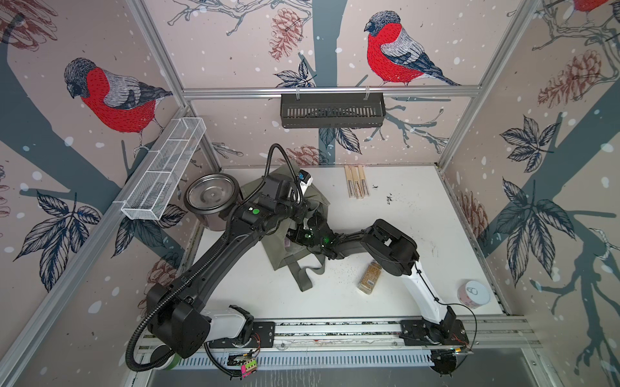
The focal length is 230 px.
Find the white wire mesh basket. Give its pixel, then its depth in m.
(172, 155), 0.845 m
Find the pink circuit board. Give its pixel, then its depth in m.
(248, 364), 0.679 m
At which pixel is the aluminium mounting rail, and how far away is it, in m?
(485, 333), 0.763 m
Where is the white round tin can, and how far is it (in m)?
(471, 294), 0.774 m
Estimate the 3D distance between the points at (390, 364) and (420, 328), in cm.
14.5
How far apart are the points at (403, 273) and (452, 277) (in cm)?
41.8
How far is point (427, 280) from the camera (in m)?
0.62
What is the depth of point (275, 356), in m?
0.72
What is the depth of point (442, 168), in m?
1.26
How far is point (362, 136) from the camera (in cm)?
114.9
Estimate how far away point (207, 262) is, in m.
0.44
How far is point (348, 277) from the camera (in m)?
0.87
